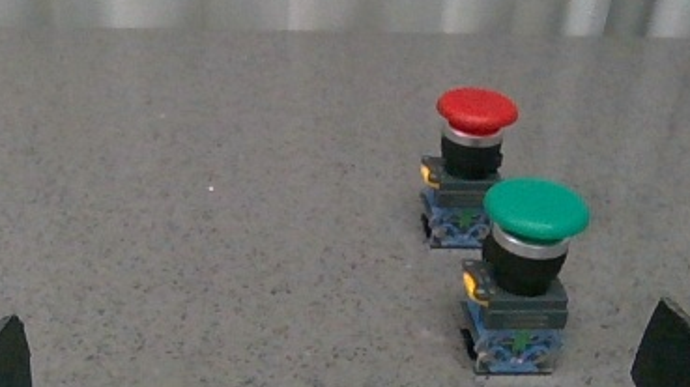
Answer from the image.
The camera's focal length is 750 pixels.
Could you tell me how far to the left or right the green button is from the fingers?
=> 3.8 inches to the right.
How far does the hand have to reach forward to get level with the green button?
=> Roughly 6.1 inches.
